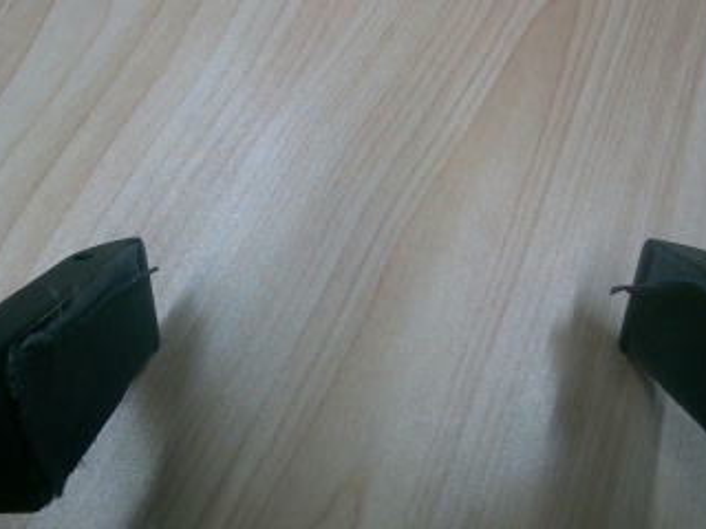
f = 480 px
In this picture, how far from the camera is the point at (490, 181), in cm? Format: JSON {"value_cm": 11.0}
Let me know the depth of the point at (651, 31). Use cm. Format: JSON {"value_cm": 12.9}
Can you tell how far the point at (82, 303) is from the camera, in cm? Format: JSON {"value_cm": 6.7}
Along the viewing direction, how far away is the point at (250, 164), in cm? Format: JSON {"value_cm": 11.2}
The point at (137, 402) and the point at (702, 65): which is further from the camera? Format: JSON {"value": "point at (702, 65)"}
